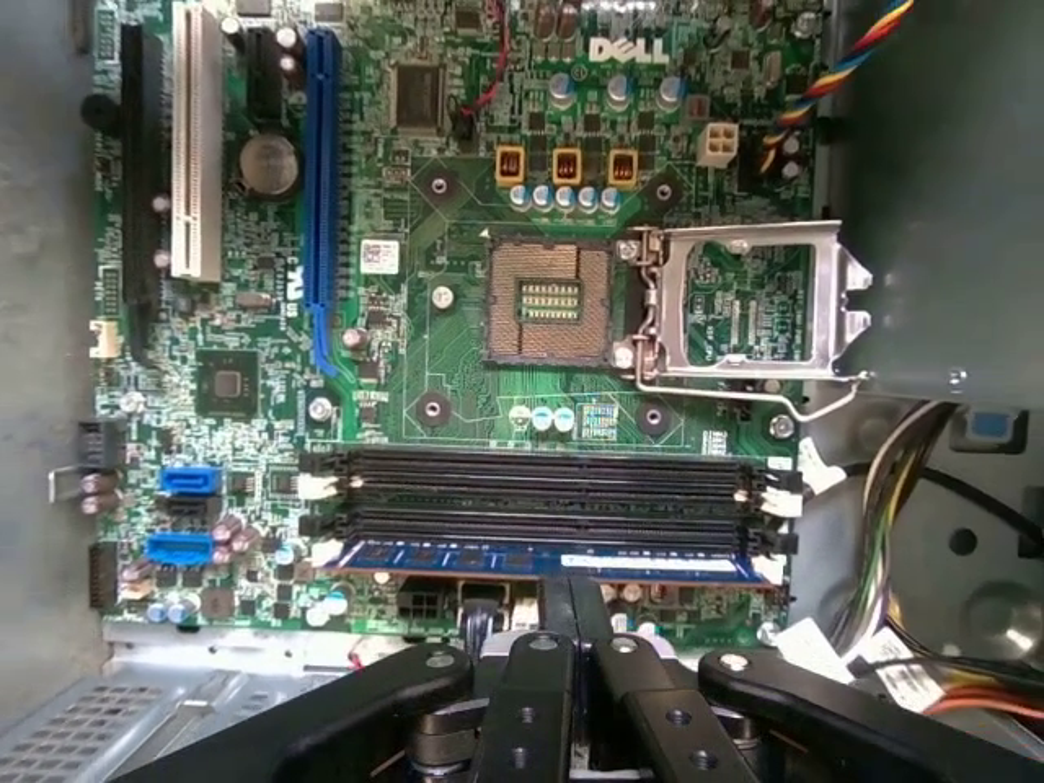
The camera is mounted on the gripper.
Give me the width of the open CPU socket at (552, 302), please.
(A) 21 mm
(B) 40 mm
(B) 40 mm

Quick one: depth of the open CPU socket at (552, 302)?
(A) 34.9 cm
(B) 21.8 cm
(B) 21.8 cm

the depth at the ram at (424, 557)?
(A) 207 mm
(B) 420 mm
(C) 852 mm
(A) 207 mm

